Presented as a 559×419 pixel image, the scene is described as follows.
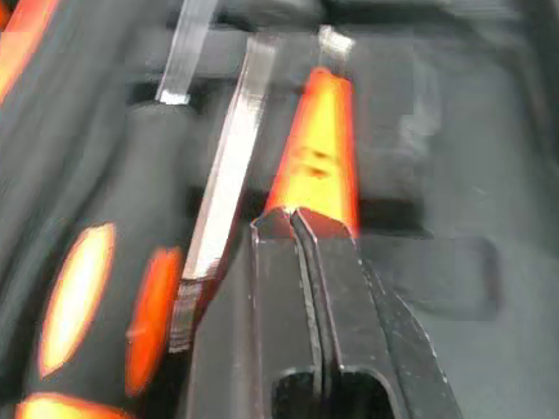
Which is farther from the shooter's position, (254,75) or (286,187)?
(254,75)

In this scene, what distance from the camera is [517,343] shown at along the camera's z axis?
0.350 feet

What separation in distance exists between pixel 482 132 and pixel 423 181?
2.5 centimetres

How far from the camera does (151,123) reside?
0.401ft

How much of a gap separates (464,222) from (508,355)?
3.0cm

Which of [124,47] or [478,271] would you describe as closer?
[478,271]

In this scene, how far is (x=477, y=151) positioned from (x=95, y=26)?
0.107 metres

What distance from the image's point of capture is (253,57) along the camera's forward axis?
13.4 centimetres

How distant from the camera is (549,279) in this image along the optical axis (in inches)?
4.45

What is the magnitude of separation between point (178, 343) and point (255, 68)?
7.2 centimetres

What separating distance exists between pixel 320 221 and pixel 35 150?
0.228 feet

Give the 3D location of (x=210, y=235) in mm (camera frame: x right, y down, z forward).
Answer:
(-15, 5, 109)

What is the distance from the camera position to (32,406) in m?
0.089

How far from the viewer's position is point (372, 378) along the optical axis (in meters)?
0.066

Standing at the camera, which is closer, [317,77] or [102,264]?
[102,264]

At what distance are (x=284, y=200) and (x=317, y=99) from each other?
29 mm

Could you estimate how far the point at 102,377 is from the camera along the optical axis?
0.094 metres

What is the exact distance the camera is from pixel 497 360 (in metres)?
0.105

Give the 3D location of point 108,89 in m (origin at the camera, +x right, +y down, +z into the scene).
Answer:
(-0.044, -0.031, 0.128)

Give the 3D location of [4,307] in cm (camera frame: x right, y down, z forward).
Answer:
(-5.5, 2.0, 9.8)

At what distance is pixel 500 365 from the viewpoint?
104 millimetres
